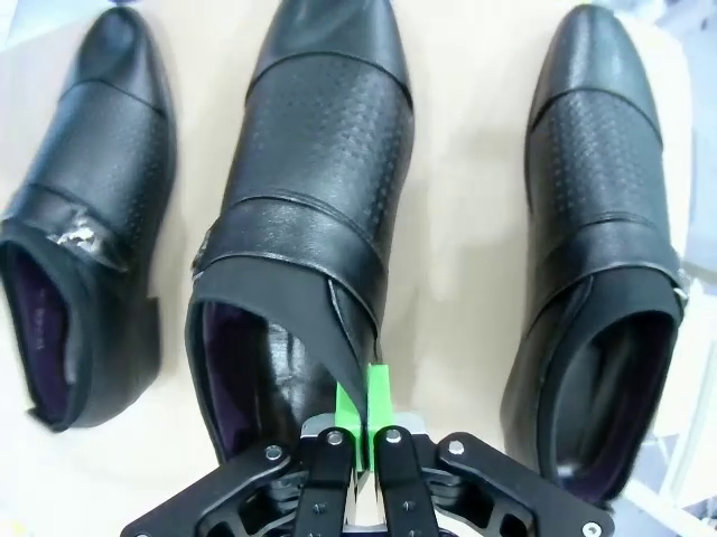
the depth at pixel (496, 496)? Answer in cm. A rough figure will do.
8cm

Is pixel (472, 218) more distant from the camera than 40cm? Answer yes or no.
no

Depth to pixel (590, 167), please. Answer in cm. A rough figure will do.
16cm

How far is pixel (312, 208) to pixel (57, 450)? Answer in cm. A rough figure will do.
38cm

